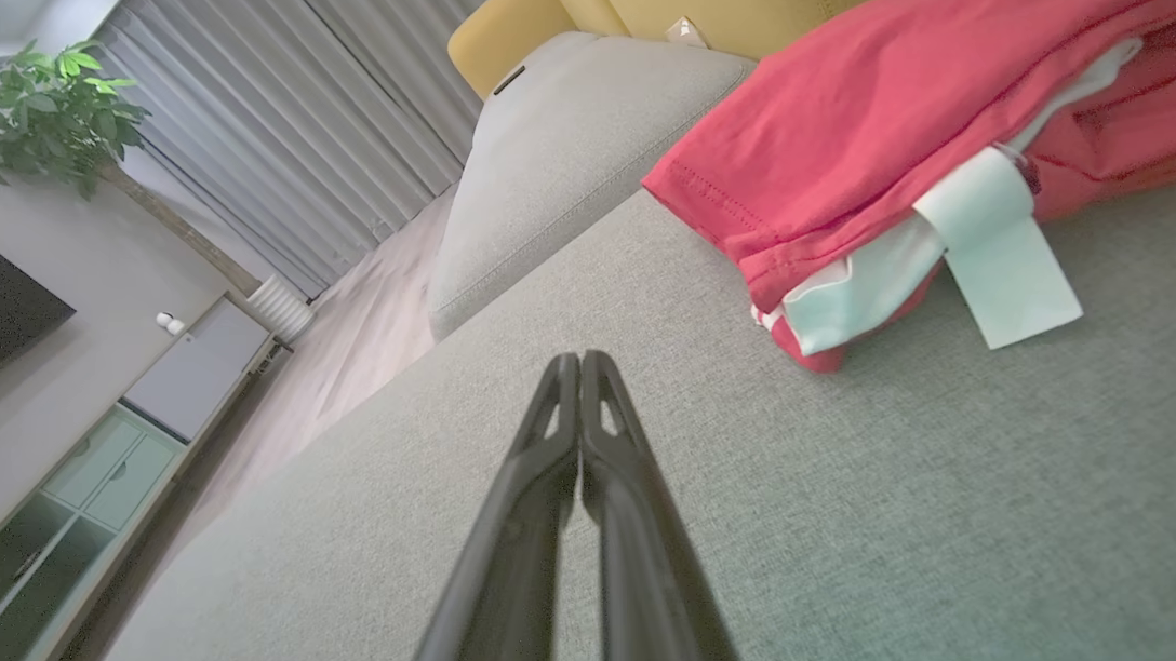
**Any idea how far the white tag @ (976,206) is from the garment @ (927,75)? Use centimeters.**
about 5.4 centimeters

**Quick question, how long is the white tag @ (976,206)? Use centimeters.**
about 5.4 centimeters

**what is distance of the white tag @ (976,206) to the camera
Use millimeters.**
about 148 millimeters

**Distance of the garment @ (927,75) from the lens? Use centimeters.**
about 17.1 centimeters

